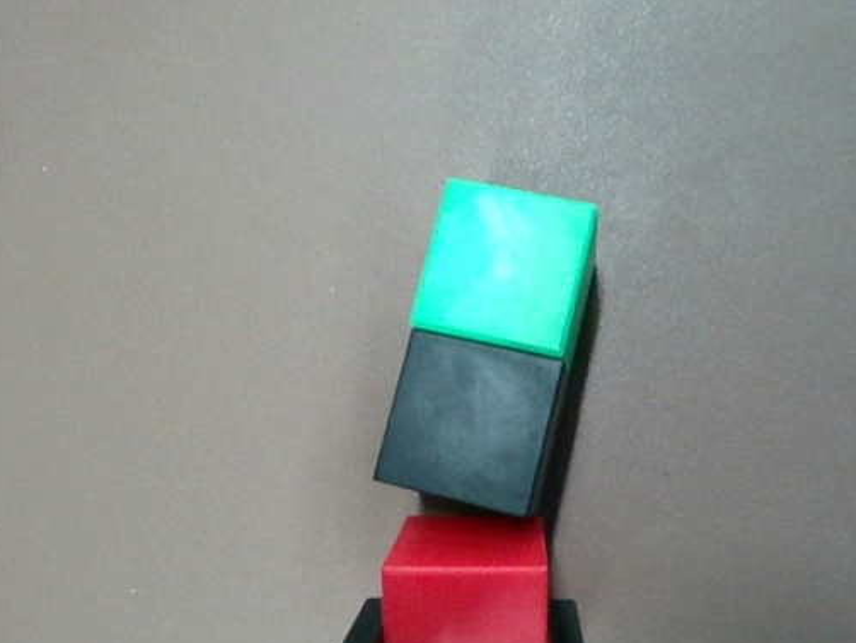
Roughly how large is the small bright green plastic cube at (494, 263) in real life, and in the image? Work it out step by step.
Physical size: about 3.9 cm
Edge pixels: (430, 247), (589, 288)
Size in the image = sqrt((589 - 430)^2 + (288 - 247)^2) = 164 px
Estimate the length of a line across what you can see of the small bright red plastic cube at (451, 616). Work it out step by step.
Physical size: about 3.4 cm
Edge pixels: (384, 618), (546, 615)
Size in the image = sqrt((546 - 384)^2 + (618 - 615)^2) = 162 px
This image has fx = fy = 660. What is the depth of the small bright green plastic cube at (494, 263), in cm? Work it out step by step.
Depth = focal length * physical size / size in the image = 660 * 3.9 / 164 = 15.7 cm
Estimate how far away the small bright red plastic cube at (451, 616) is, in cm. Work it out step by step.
Depth = focal length * physical size / size in the image = 660 * 3.4 / 162 = 13.9 cm
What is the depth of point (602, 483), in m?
0.179
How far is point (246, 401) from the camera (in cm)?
19.4
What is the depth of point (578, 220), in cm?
15.3
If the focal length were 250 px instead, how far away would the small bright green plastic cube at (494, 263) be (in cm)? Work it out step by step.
Depth = focal length * physical size / size in the image = 250 * 3.9 / 164 = 5.9 cm
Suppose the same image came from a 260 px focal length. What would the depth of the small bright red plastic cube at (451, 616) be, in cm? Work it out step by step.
Depth = focal length * physical size / size in the image = 260 * 3.4 / 162 = 5.5 cm
